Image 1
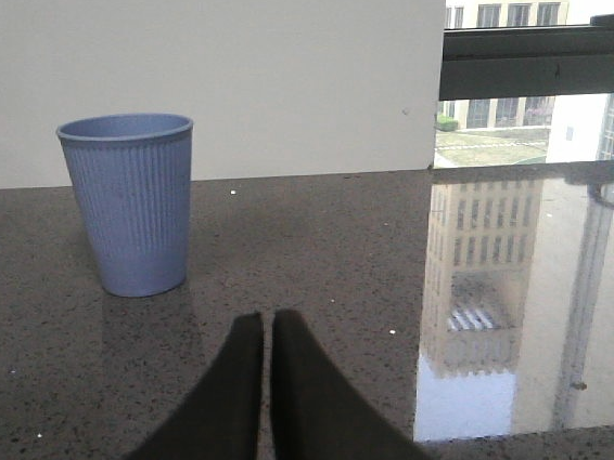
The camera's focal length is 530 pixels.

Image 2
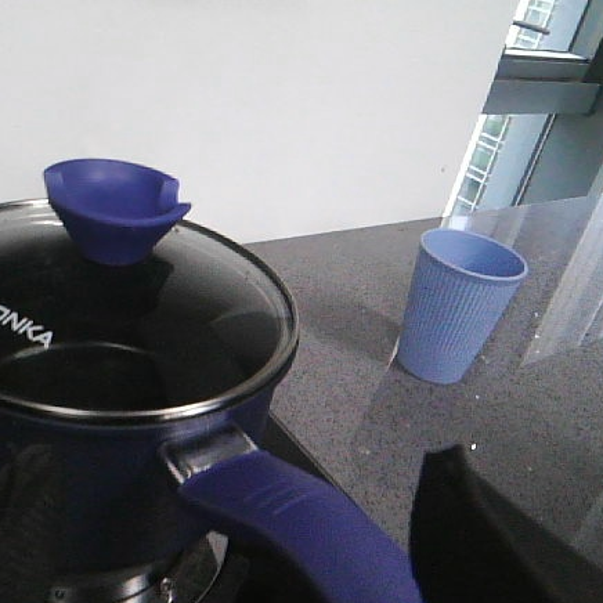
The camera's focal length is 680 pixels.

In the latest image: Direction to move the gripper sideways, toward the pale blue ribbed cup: right.
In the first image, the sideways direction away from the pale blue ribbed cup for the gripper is right.
